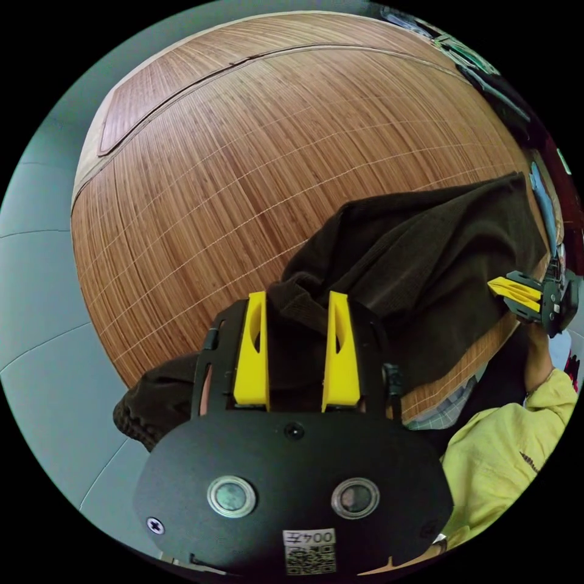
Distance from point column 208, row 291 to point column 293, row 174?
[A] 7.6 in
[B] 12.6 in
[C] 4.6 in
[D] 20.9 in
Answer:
A
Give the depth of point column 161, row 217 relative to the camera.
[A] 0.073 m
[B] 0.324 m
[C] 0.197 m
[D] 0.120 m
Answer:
C
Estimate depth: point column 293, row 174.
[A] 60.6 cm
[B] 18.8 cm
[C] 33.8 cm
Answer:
B
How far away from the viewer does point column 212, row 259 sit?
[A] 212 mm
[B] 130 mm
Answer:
A
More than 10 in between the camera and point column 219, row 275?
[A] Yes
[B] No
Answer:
B
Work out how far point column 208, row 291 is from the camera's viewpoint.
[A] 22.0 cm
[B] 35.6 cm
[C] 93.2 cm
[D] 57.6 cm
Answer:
A
